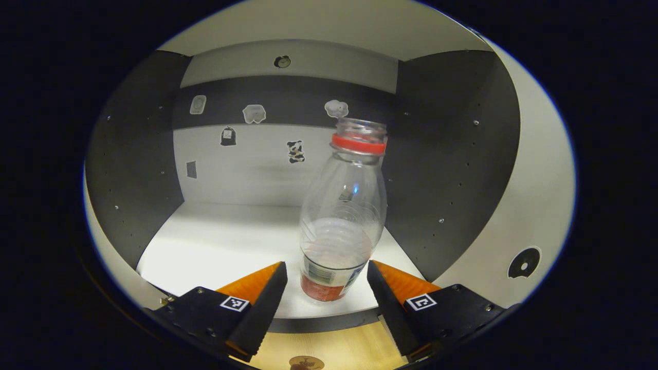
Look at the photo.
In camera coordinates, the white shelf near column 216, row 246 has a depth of 22 centimeters.
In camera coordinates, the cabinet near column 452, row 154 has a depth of 17 centimeters.
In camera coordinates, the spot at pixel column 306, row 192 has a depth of 37 centimeters.
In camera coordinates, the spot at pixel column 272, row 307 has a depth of 8 centimeters.
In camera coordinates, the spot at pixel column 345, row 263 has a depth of 10 centimeters.
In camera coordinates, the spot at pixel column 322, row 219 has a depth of 9 centimeters.
